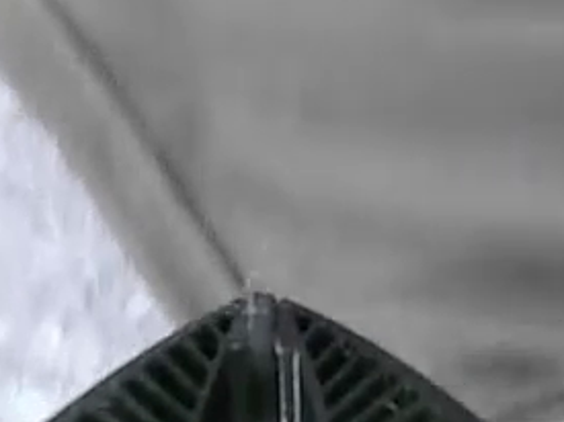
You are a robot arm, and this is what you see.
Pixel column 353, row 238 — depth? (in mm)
Maybe 221mm.
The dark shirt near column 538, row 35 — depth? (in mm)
Maybe 197mm.
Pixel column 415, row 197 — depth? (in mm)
Maybe 215mm.
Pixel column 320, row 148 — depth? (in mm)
Maybe 211mm.
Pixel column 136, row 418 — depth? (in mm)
Maybe 102mm.
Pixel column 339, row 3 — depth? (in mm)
Maybe 196mm.
